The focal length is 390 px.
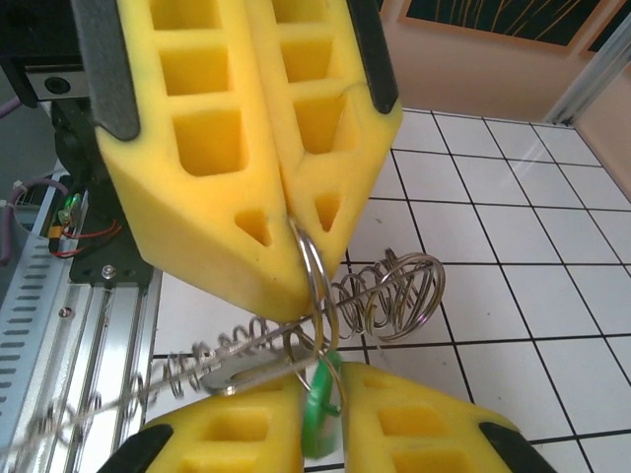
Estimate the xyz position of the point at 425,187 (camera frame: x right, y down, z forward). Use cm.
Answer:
(15.4, -7.4, 54.4)

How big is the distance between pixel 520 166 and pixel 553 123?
0.814 feet

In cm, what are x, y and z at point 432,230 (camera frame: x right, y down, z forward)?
(15.0, -1.3, 50.0)

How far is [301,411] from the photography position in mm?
73

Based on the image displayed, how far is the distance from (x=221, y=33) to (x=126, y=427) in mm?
331

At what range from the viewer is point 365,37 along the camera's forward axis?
2.80 inches

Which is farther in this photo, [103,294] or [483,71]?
[483,71]

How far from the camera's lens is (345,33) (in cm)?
7.0

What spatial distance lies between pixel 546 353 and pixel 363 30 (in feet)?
1.517

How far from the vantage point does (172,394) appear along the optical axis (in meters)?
0.327

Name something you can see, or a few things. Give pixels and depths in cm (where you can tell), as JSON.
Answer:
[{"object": "aluminium rail", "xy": [59, 326], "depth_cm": 33.8}, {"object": "thin steel split ring", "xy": [314, 260]}, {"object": "small green key", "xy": [320, 419]}]

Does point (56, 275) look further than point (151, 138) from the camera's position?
Yes

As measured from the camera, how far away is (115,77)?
57 mm

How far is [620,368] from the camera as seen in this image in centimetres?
43.4

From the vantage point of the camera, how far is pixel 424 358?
39.3cm

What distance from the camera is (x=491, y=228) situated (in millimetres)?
525

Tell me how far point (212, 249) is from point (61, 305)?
36.3 cm

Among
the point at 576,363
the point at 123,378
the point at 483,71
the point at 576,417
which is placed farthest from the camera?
the point at 483,71
